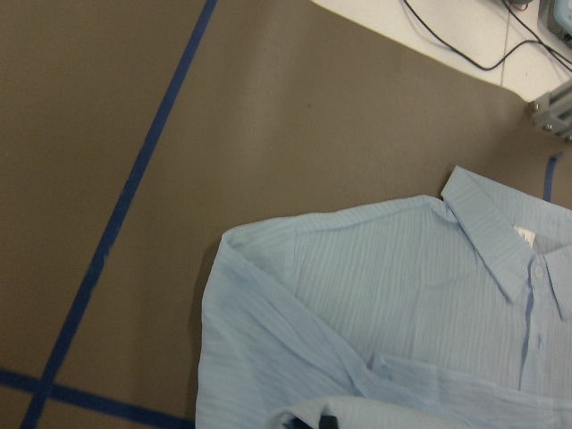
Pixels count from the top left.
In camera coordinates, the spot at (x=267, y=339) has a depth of 31.5 centimeters.
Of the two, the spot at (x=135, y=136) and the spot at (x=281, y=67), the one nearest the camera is the spot at (x=135, y=136).
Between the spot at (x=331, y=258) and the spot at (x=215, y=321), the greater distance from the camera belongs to the spot at (x=331, y=258).
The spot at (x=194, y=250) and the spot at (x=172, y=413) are 11.7 centimeters apart.
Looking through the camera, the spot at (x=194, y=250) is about 32.8 centimeters away.
